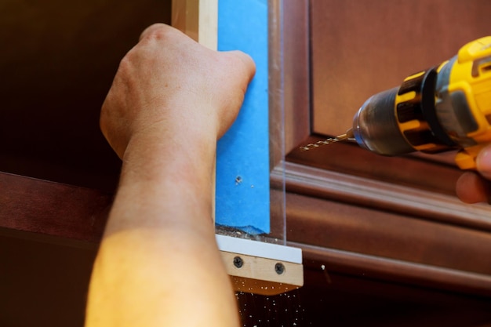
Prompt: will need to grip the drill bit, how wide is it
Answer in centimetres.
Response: 0.5cm

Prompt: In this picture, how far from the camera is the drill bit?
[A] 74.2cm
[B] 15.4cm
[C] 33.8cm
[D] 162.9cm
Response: A

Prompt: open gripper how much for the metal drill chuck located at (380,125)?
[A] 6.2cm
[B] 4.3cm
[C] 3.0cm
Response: B

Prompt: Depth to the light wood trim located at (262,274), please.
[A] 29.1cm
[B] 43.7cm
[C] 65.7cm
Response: C

